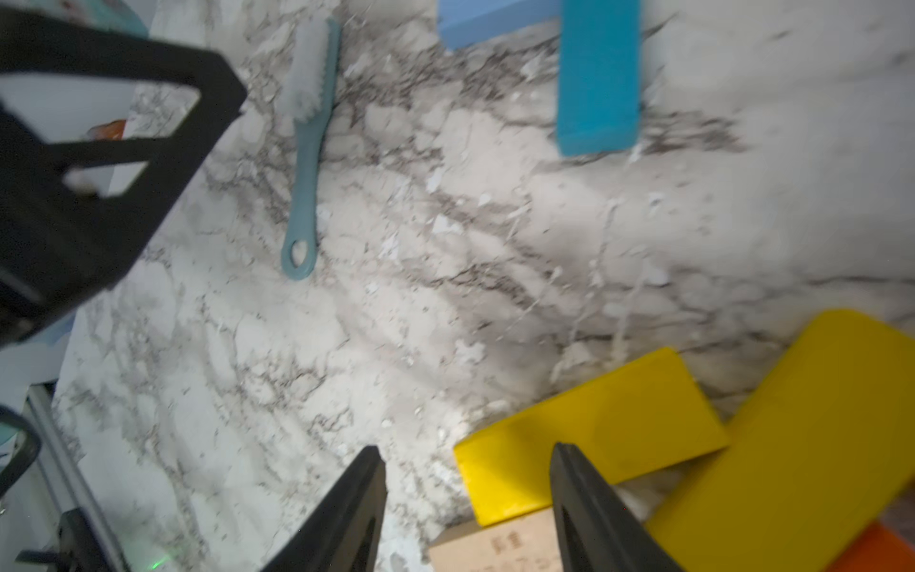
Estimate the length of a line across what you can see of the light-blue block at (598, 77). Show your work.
True span ≈ 2.9 cm
Opposite edges: (559, 77), (638, 78)
Span in the image = √((638 - 559)² + (78 - 77)²) = 79 px
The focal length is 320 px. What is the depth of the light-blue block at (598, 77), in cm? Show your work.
Distance from the camera = focal length · true span / span in the image = 320 · 2.9 / 79 = 11.7 cm
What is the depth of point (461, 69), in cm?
16.7
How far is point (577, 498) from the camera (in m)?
0.068
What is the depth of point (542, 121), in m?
0.145
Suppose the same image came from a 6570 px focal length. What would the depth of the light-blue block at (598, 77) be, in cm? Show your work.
Distance from the camera = focal length · true span / span in the image = 6570 · 2.9 / 79 = 241.2 cm
